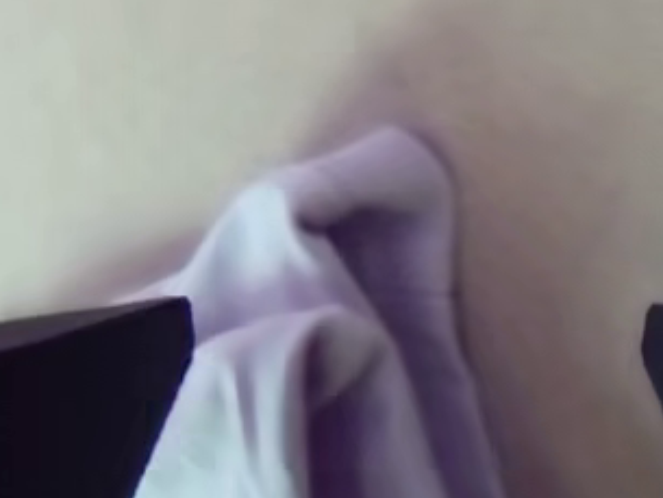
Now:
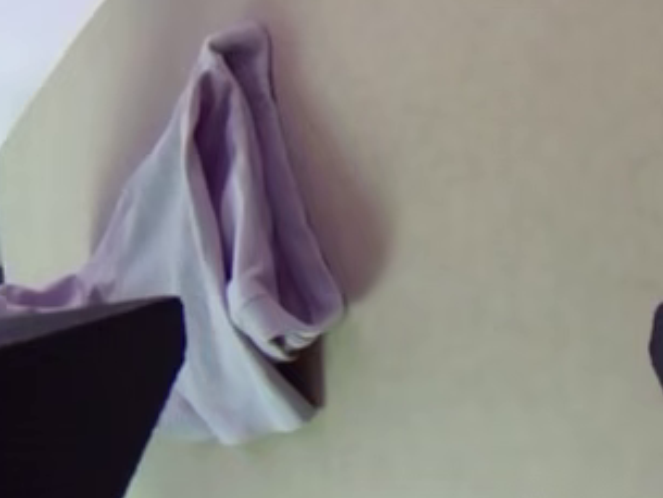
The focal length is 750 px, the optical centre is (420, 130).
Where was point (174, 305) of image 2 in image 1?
on the gripper
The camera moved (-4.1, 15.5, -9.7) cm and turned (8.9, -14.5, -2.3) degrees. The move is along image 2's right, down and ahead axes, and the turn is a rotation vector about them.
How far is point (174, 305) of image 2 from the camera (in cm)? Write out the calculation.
Same point in image 1: it moves with the camera, so can't triangulate
Depth ≈ 10.1 cm
